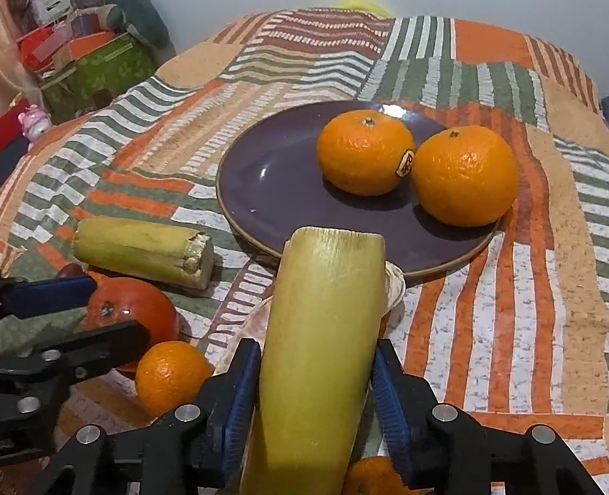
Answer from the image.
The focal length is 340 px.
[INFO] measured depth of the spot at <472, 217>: 6.6 in
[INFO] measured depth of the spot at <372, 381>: 4.0 in
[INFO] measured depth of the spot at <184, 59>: 17.2 in
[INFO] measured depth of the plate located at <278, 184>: 9.2 in
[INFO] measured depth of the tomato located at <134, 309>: 5.6 in
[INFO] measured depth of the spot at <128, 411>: 5.2 in
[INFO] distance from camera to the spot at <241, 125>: 12.1 in
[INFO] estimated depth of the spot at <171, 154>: 11.2 in
